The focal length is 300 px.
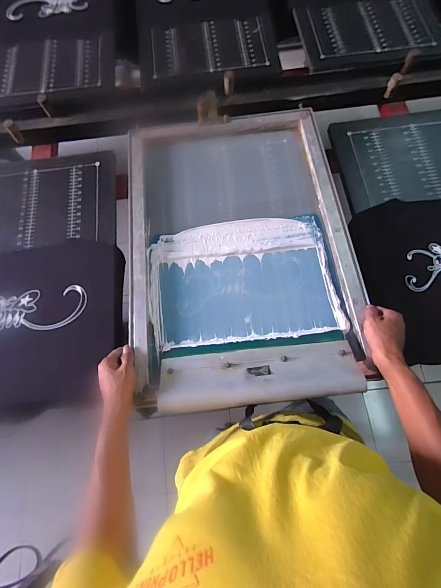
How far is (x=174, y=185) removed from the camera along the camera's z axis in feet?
2.358

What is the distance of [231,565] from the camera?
0.224 meters

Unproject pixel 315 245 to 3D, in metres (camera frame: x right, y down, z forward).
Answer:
(0.207, -0.105, 0.650)

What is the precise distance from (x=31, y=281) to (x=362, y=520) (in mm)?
712

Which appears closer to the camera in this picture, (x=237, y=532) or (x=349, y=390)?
(x=237, y=532)

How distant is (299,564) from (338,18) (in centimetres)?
122.5

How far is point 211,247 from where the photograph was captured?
0.660 m

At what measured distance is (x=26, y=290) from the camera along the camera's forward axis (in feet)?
2.164

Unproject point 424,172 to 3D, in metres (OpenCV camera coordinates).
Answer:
(0.478, -0.285, 0.704)

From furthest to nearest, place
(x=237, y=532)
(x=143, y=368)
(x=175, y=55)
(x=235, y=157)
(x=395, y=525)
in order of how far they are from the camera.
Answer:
(x=175, y=55)
(x=235, y=157)
(x=143, y=368)
(x=237, y=532)
(x=395, y=525)

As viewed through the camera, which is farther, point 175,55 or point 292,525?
point 175,55

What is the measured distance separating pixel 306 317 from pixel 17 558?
1.472 meters

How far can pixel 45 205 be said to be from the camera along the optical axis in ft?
2.368

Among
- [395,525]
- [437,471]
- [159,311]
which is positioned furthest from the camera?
[159,311]

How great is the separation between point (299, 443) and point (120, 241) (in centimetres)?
56.4

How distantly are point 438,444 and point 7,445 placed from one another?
1.645 meters

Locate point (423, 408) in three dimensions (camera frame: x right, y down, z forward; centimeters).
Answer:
(29.5, 16.6, 43.5)

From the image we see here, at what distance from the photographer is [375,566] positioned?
200 millimetres

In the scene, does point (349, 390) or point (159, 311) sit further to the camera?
point (159, 311)

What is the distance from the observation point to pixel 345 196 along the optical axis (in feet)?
2.312

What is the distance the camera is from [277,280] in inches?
24.76

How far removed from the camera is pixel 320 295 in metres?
0.615

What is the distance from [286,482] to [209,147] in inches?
27.67
